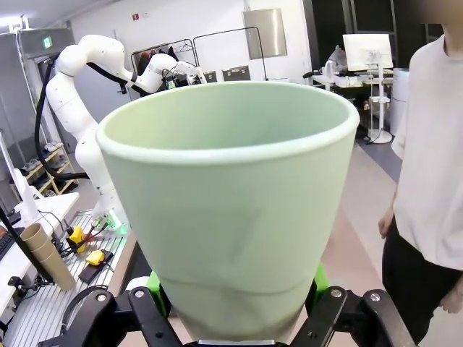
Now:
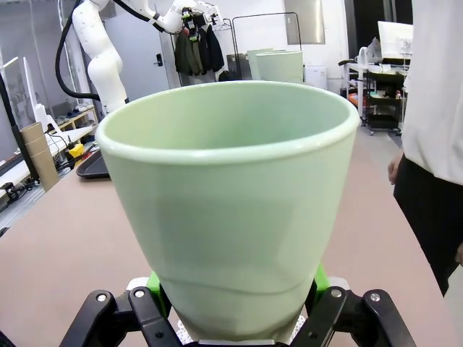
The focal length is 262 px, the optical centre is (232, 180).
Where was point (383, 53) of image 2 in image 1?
[349, 65]
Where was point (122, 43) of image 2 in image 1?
[83, 73]
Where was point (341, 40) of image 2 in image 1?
[302, 50]
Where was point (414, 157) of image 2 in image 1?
[406, 237]
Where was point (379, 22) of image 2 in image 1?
[344, 36]
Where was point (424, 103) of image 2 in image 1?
[419, 198]
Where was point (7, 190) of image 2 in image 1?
[17, 286]
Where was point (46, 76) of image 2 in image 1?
[12, 118]
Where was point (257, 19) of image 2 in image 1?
[217, 37]
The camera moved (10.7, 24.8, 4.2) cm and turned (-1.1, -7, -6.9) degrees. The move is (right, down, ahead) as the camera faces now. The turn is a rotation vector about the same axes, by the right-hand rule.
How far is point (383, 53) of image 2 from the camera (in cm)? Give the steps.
Same point in image 1: (349, 65)
Lens distortion: too large to triangulate
Estimated depth ≈ 225.9 cm
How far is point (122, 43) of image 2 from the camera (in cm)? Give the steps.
Same point in image 1: (83, 73)
Lens distortion: too large to triangulate
Estimated depth ≈ 387.4 cm
